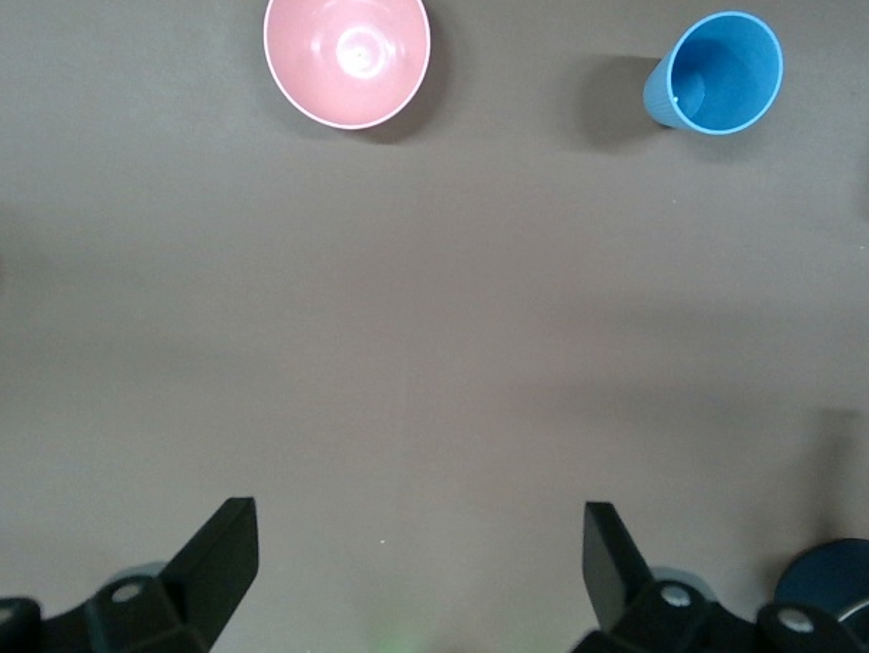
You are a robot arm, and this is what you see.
Compute the displacement from the fingertips to the pink bowl at pixel column 347, row 43 in the end-effector frame.
Answer: Left 8.7 centimetres, up 25.5 centimetres, forward 35.3 centimetres.
